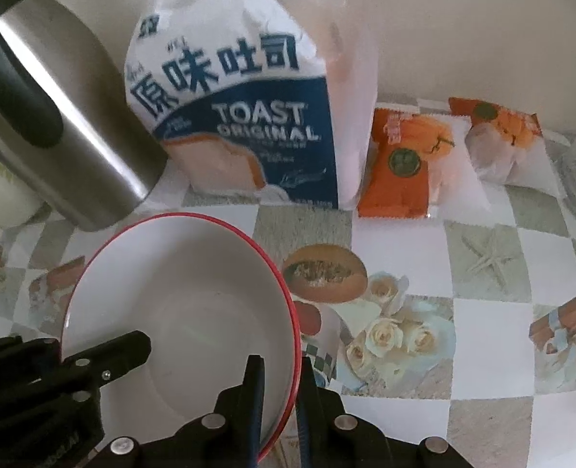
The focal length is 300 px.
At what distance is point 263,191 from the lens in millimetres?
200

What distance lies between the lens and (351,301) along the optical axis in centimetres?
17.1

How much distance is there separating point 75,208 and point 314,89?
0.732ft

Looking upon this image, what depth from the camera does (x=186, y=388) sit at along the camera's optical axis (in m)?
0.136

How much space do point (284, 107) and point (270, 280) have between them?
0.079 meters

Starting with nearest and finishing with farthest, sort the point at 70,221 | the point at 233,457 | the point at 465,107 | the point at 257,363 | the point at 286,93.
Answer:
the point at 233,457 < the point at 257,363 < the point at 286,93 < the point at 465,107 < the point at 70,221

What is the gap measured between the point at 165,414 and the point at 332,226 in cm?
15.5

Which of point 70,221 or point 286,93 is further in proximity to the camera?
point 70,221

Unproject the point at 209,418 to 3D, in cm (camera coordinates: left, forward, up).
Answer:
(2.2, 6.9, -5.1)

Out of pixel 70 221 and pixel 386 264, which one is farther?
pixel 70 221

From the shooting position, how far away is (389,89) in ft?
0.858

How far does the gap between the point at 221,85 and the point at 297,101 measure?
0.036 m

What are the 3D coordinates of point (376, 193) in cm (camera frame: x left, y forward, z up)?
(-5.7, 18.6, 2.8)

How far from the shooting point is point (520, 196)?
0.631ft

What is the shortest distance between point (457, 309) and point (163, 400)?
18.2 centimetres

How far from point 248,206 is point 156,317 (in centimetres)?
10.4

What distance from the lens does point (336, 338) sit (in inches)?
6.36

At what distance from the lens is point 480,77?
0.717ft

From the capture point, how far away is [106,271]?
12.5cm

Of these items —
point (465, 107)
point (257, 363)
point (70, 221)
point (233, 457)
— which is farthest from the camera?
point (70, 221)

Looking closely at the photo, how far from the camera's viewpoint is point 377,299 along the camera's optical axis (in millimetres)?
169

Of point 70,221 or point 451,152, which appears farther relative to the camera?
point 70,221

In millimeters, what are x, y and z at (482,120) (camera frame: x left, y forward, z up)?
(-155, 189, 99)
